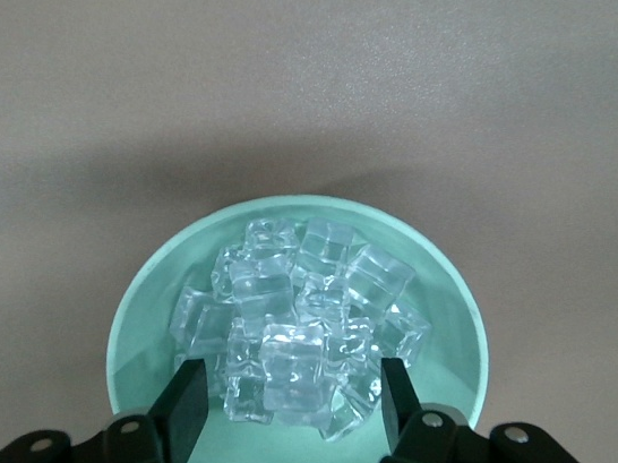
<question>Check whether point (400, 149) lies at a greater depth than the pale green bowl at (139, 318).</question>
<answer>Yep.</answer>
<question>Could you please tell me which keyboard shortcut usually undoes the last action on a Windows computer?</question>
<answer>Ctrl+Z</answer>
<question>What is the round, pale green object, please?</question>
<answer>A bowl</answer>
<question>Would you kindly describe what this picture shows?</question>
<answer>A pale green bowl holding a pile of clear, ice-like cubes sits on a plain greyish-brown surface, with two black gripper fingers at the bottom of the view.</answer>
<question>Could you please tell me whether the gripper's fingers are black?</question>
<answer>Yes, the gripper's fingers are black.</answer>
